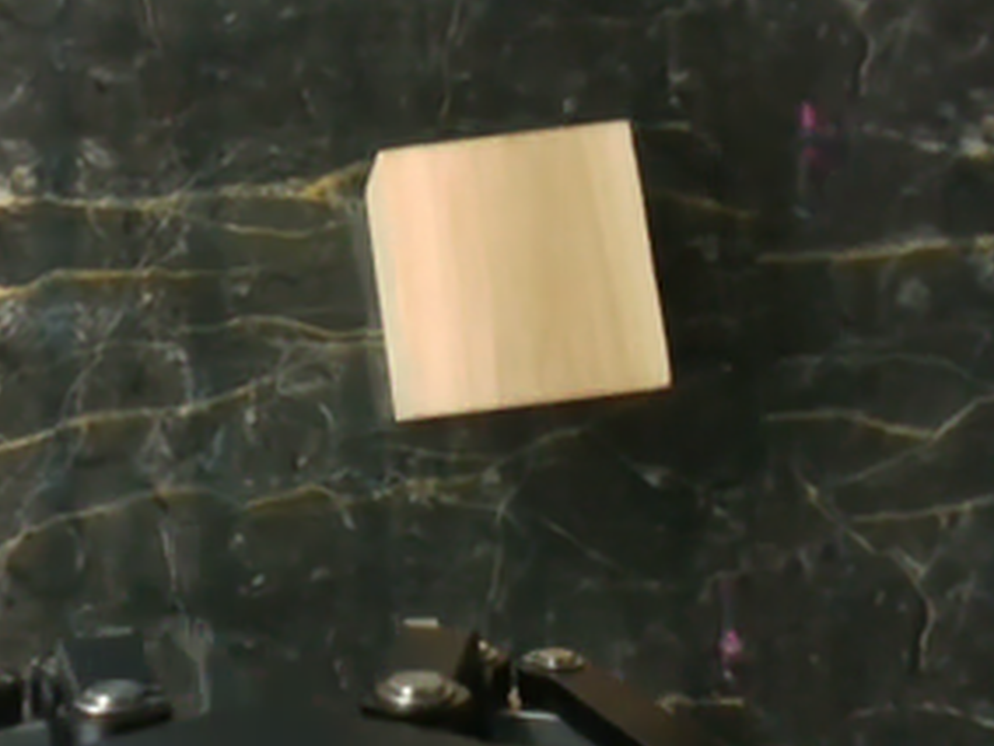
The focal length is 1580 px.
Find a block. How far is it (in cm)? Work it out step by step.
Location: (519, 313)
Endpoints: (499, 139), (532, 403)
Size in the image = sqrt((532 - 499)^2 + (403 - 139)^2) = 266 px
True size: about 6.0 cm
Depth = focal length * true size / size in the image = 1580 * 6.0 / 266 = 35.6 cm
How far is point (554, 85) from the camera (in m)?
0.42
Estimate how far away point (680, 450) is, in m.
0.41
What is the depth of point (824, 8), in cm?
42.3
